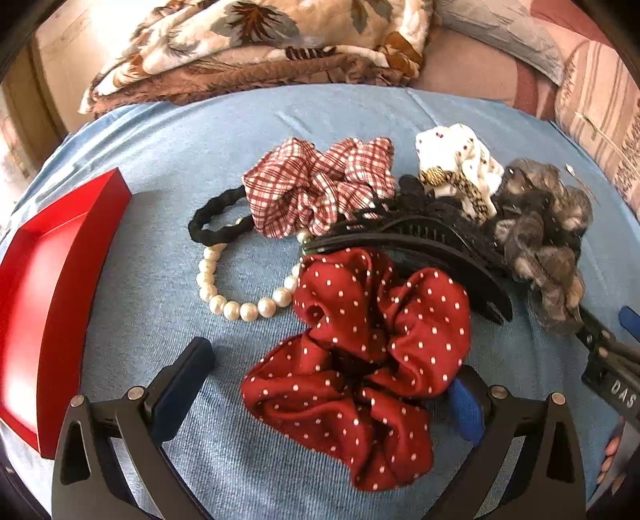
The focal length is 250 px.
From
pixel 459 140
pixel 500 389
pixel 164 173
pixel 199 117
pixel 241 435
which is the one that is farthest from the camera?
pixel 199 117

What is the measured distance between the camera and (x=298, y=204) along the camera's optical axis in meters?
0.119

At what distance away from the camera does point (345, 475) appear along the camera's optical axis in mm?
72

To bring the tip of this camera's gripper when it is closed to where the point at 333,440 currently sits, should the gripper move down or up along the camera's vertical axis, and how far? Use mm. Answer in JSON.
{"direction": "down", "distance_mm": 27}

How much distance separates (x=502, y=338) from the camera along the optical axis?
100mm

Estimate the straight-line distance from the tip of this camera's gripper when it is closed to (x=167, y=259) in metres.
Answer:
0.105

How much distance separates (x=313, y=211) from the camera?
11.8 cm

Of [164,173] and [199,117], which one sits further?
[199,117]

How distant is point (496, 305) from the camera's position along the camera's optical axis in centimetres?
9.3

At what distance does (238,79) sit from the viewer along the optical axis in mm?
325

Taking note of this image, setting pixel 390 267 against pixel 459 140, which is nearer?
pixel 390 267

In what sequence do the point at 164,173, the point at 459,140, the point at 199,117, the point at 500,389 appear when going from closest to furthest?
the point at 500,389, the point at 459,140, the point at 164,173, the point at 199,117

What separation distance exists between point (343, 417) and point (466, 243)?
0.087m

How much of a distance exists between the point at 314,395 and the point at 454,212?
101 mm

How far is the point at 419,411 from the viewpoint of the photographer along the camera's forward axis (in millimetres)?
67

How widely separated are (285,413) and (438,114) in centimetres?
35.5

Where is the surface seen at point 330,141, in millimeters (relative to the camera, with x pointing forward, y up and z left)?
(202, 114, -10)

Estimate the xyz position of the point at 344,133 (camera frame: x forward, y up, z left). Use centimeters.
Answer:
(21.1, 13.0, -2.5)

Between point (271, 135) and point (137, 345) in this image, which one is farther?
point (271, 135)

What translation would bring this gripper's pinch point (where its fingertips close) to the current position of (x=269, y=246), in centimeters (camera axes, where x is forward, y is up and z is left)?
(0.7, 4.7, 2.7)

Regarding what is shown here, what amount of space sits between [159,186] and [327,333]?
0.205 meters

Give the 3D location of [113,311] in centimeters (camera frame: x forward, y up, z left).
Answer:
(11.5, -2.8, 13.1)

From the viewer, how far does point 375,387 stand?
3.02 inches

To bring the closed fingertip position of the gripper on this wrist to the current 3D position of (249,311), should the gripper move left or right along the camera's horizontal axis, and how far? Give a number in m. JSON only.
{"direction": "left", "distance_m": 0.032}

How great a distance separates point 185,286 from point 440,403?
0.470 feet

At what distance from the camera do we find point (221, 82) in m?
0.325

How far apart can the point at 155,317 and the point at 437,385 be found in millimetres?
139
